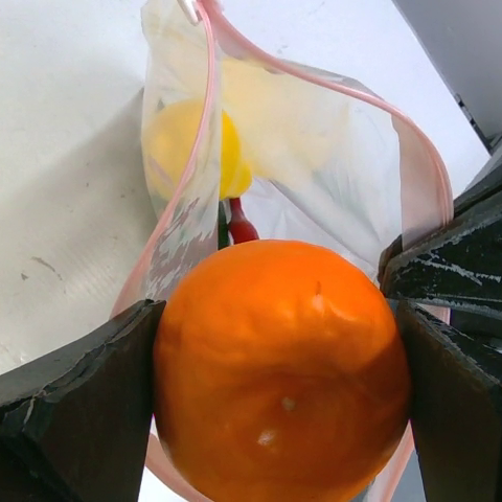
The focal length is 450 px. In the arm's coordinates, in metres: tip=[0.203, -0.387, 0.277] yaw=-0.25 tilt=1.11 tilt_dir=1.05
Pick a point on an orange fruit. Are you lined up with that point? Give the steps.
Orange fruit: at (282, 375)
Where the gripper would land if lowered straight down: (279, 311)
Offset right in the picture: about -0.016 m
Offset up in the picture: about -0.018 m
Picture right, in the arm's axes = (cos(yaw), sin(yaw)) = (cos(-0.25), sin(-0.25)) = (0.969, -0.247)
Picture up, in the arm's axes = (-sin(yaw), cos(yaw)) = (0.247, 0.969)
Move = offset right * picture right + offset up * picture up = -0.016 * (0.969, -0.247) + (-0.018) * (0.247, 0.969) = (-0.020, -0.013) m
Goal = tip + move = (0.203, -0.387) + (-0.020, -0.013) = (0.183, -0.400) m
Distance to move = sqrt((-0.020)^2 + (-0.013)^2) = 0.024 m
Lined up (within 0.02 m)? 0.024 >= 0.02, so no
